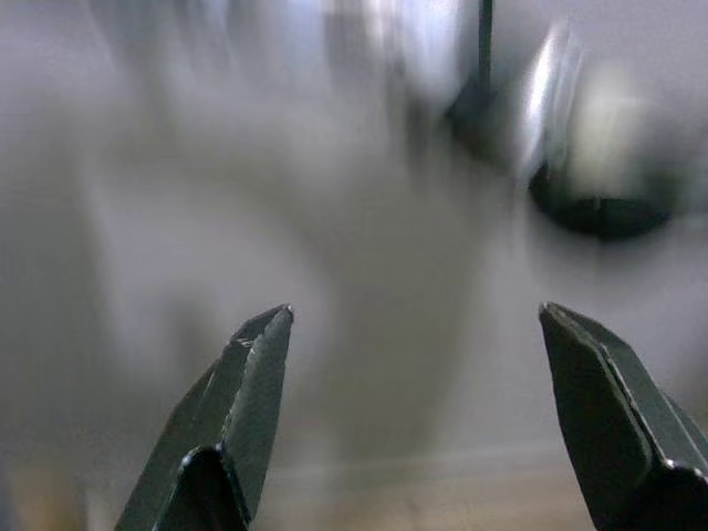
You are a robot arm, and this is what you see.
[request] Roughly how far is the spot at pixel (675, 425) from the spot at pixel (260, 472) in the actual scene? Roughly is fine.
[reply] Best guess: 0.07 m.
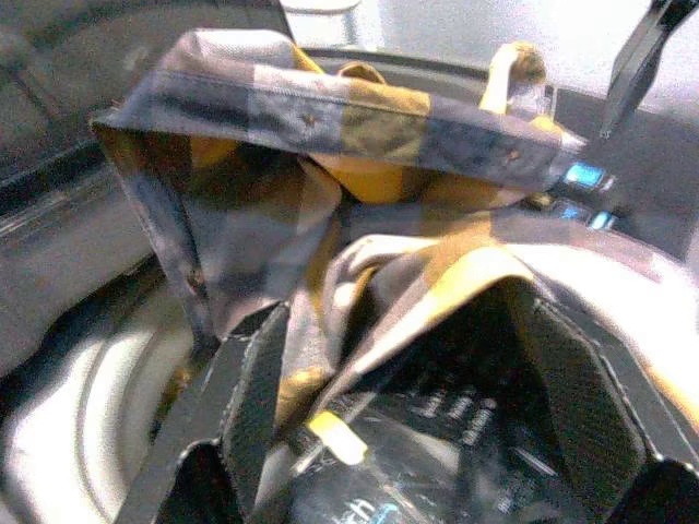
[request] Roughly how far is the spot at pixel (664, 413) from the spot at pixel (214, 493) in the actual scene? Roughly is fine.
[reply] Best guess: 0.07 m.
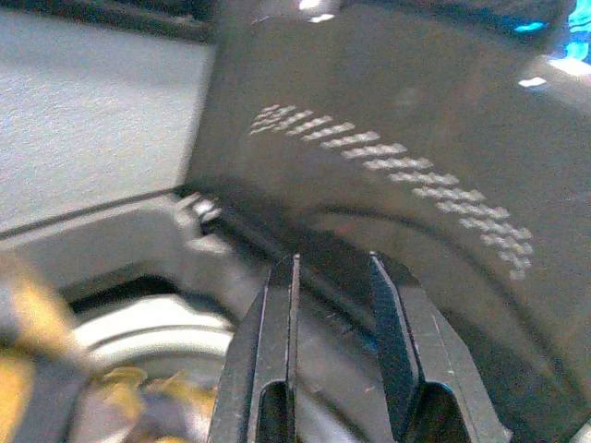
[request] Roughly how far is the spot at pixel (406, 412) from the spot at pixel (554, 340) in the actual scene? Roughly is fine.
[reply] Best guess: 0.21 m.
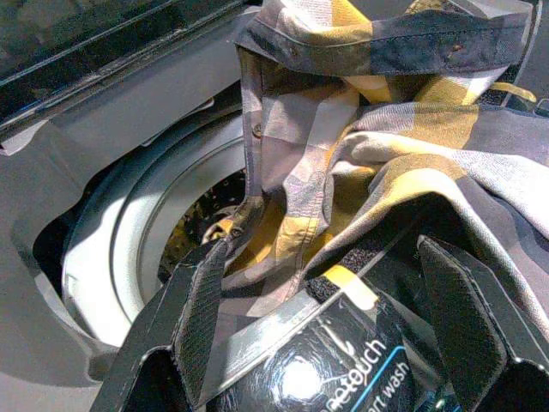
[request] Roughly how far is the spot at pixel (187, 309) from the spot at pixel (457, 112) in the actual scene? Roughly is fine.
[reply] Best guess: 0.14 m.
